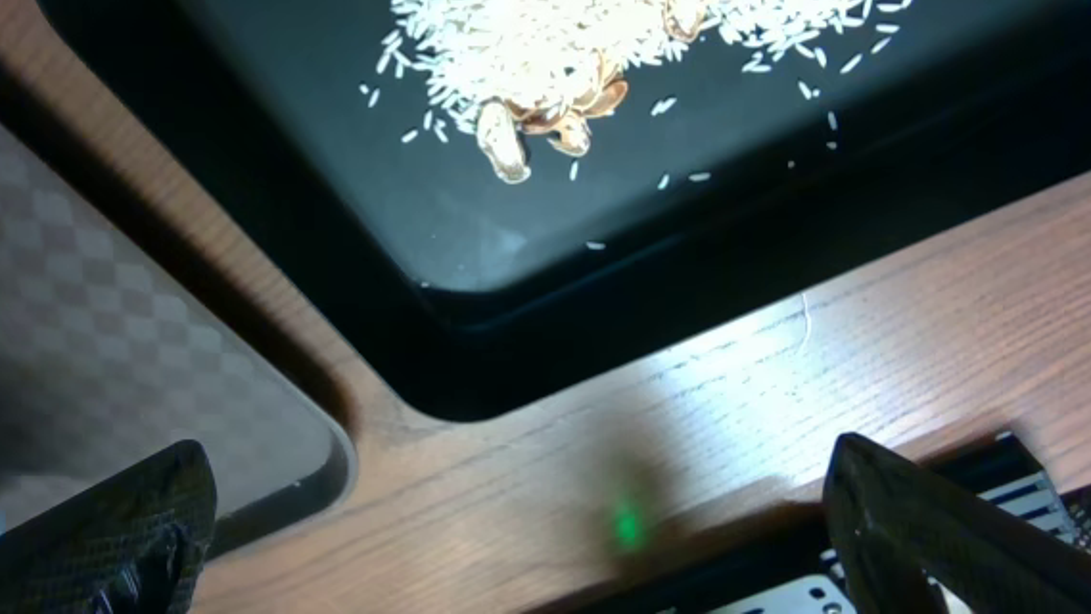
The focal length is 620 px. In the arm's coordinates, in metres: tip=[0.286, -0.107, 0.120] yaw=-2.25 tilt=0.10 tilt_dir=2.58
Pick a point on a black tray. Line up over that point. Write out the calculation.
Black tray: pixel (215, 16)
Spot straight below the gripper: (503, 173)
Error right in the picture ≈ -0.084 m
Error up in the picture ≈ 0.049 m
Picture right, in the arm's axes = (cos(yaw), sin(yaw)) = (cos(-2.25), sin(-2.25)) = (-0.628, -0.778)
Picture up, in the arm's axes = (-sin(yaw), cos(yaw)) = (0.778, -0.628)
Move = error right * picture right + error up * picture up = -0.084 * (-0.628, -0.778) + 0.049 * (0.778, -0.628) = (0.091, 0.035) m
Goal = tip + move = (0.286, -0.107) + (0.091, 0.035) = (0.377, -0.072) m
Distance to move = sqrt(0.091^2 + 0.035^2) = 0.097 m
Already lined up (within 0.02 m)? 0.097 >= 0.02, so no
